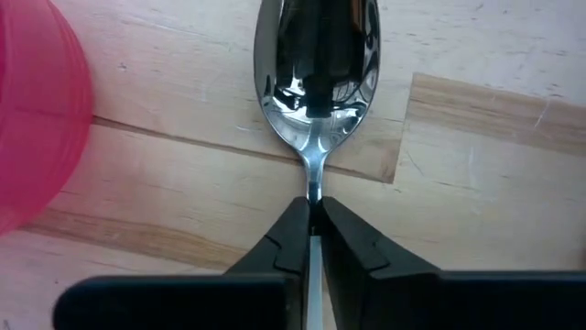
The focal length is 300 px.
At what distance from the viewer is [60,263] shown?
0.11 meters

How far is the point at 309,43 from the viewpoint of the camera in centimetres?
9.7

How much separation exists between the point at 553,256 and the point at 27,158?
180mm

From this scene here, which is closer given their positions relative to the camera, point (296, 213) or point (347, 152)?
point (296, 213)

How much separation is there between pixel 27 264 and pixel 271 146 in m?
0.10

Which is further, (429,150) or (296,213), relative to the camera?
(429,150)

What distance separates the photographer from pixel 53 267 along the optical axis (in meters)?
0.11

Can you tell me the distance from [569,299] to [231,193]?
0.09 metres

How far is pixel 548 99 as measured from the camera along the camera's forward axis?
0.11 metres

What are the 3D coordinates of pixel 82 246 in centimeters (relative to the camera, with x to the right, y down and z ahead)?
(-7.7, 3.0, 10.9)

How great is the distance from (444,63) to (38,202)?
15.4 centimetres

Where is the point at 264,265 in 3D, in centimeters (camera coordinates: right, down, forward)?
(-0.6, 2.1, 6.1)

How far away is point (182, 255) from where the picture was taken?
0.11 metres

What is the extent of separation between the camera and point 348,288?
72 mm

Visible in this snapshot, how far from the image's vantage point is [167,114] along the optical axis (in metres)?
0.11

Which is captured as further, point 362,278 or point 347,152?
point 347,152

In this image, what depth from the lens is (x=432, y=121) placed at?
0.368 feet

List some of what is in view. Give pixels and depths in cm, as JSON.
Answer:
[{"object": "bowl", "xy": [37, 110], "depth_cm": 8.0}, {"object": "shiny spoon", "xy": [318, 55], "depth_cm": 9.7}]
